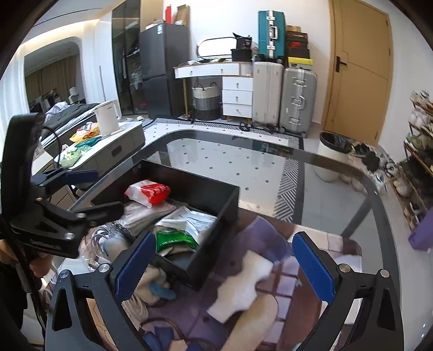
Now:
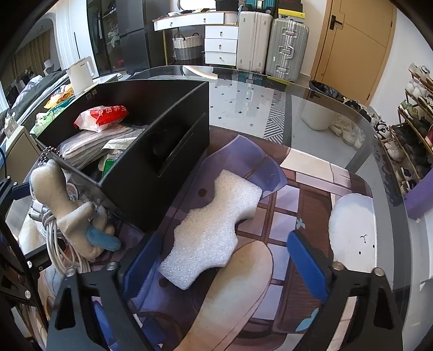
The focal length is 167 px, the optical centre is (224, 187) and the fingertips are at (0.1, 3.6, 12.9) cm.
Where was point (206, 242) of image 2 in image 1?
[237, 296]
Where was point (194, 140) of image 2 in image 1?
[228, 227]
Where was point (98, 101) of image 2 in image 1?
[143, 175]
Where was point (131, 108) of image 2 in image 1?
[172, 187]
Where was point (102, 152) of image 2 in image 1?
[153, 225]
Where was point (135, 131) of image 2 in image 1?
[178, 210]
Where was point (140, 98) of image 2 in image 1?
[182, 184]
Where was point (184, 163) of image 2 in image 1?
[222, 244]
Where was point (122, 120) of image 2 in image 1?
[166, 197]
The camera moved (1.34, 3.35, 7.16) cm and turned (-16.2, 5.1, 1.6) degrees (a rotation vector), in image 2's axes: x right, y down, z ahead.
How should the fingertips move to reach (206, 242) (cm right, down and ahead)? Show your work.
In image 1: (237, 296)
Lens distortion: too large to triangulate
Depth: about 9.9 cm
Right of the camera: about -1.1 cm
Down from the camera: about 3.5 cm
Offset = (right, down, depth) - fingertips = (-1.1, 3.5, 9.9) - (0.1, 3.6, 12.9) = (-1.2, -0.1, -3.0) cm
Between the fingers? maybe
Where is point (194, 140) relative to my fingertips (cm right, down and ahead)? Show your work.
In image 1: (228, 227)
Lens distortion: too large to triangulate
Depth: about 13.8 cm
Right of the camera: about -2.6 cm
Down from the camera: about -4.0 cm
Offset = (right, down, depth) - fingertips = (-2.6, -4.0, 13.8) - (0.1, 3.6, 12.9) = (-2.7, -7.6, 0.9) cm
Between the fingers? no
